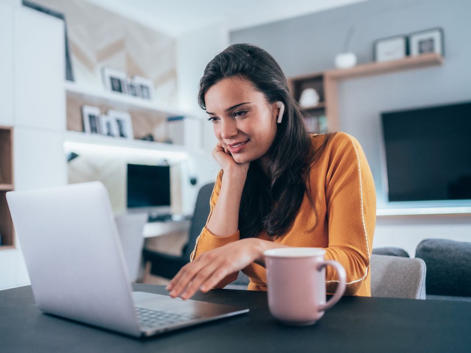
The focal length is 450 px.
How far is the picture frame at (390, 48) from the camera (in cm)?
429.3
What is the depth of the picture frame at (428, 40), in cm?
415.2
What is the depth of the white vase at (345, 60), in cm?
437.9
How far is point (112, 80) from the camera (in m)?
4.320
